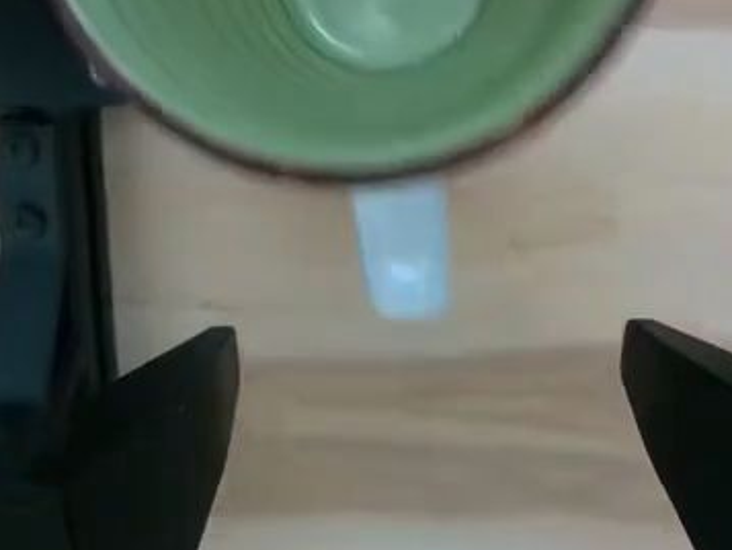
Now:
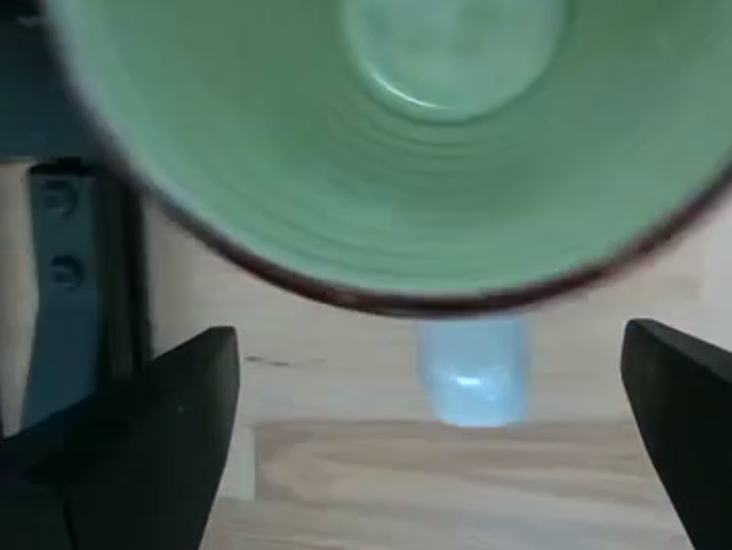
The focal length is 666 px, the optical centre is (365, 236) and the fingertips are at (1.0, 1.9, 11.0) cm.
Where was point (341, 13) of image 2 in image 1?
out of view
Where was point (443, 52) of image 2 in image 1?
[384, 9]
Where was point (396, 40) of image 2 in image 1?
[340, 0]
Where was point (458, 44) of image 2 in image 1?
[397, 1]
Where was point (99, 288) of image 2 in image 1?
[61, 235]
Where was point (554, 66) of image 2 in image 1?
[480, 17]
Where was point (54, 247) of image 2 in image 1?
[16, 194]
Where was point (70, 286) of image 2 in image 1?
[33, 233]
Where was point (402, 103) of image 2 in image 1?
[347, 56]
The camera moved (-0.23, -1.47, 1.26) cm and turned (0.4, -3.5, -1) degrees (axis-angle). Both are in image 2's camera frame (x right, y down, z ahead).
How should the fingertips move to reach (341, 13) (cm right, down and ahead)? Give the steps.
In image 1: out of view, so can't triangulate
Depth by eye ≈ 16.4 cm
Right of the camera = (x − centre x) × depth / focal length = (341 − 365) × 16.4 / 666 = -0.6 cm
Down from the camera = (y − centre y) × depth / focal length = (13 − 236) × 16.4 / 666 = -5.5 cm
Offset = (right, down, depth) − fingertips = (-0.6, -5.5, 16.4) − (1.0, 1.9, 11.0) = (-1.6, -7.4, 5.4) cm
Between the fingers? no
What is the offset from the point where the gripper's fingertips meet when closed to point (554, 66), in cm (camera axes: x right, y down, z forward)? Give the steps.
In image 1: (480, 17)
Lens distortion: small
With the camera's turn undone = (480, 17) rotated by (-0.4, 3.5, 1) degrees = (526, 22)
Shift in y = 22 − 66 = -44 px
Pixels from centre = 22 − 236 = -214 px
Depth = (focal length × move down − pixels from centre × move ahead) / shift = (666 × (-1.47) − (-214) × 1.26) / (-44) = (-979.02 − (-269.64)) / (-44) = -709.38 / (-44) = 16.1 cm
Right of the camera = (x − centre x) × depth / focal length = (554 − 365) × 16.1 / 666 = 4.6 cm
Down from the camera = (y − centre y) × depth / focal length = (66 − 236) × 16.1 / 666 = -4.1 cm
Offset = (right, down, depth) − fingertips = (4.6, -4.1, 16.1) − (1.0, 1.9, 11.0) = (3.6, -6.0, 5.1) cm
Between the fingers? no
